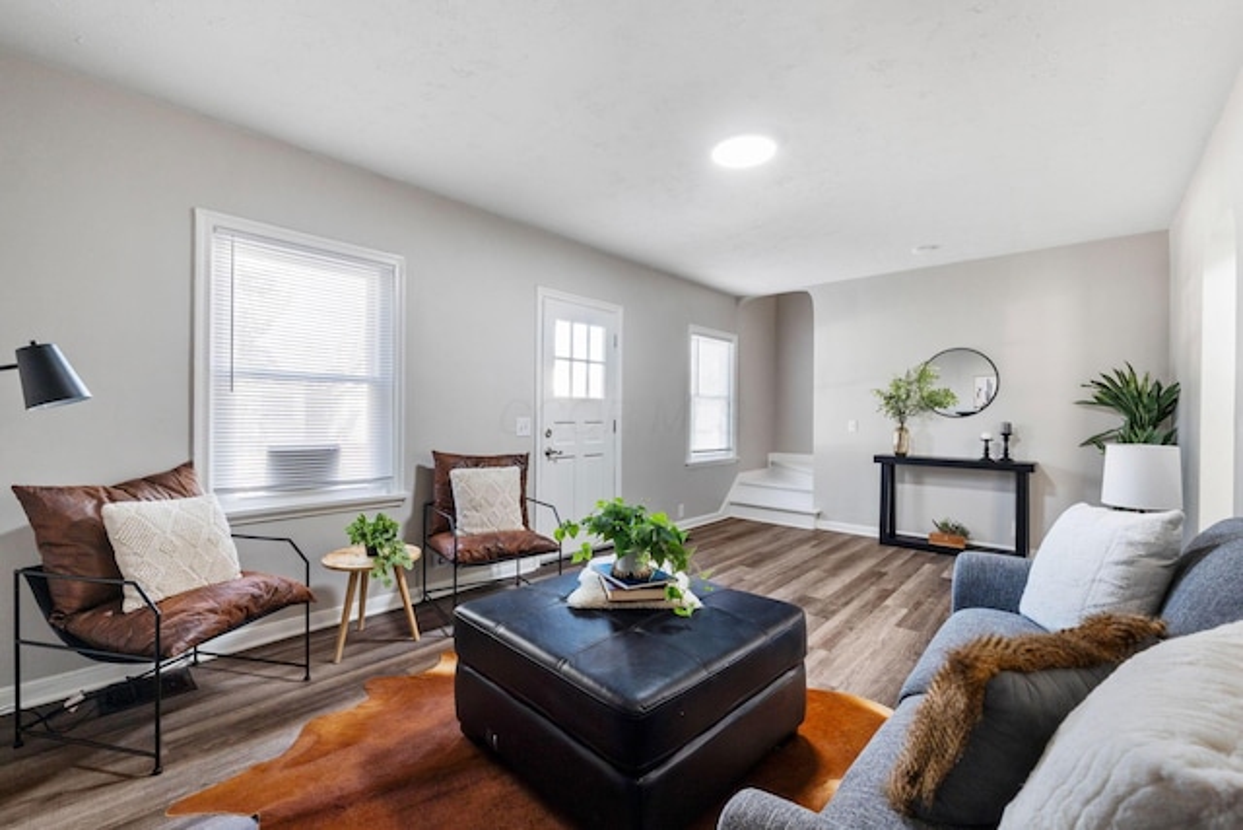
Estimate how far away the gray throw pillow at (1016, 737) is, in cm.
83.7
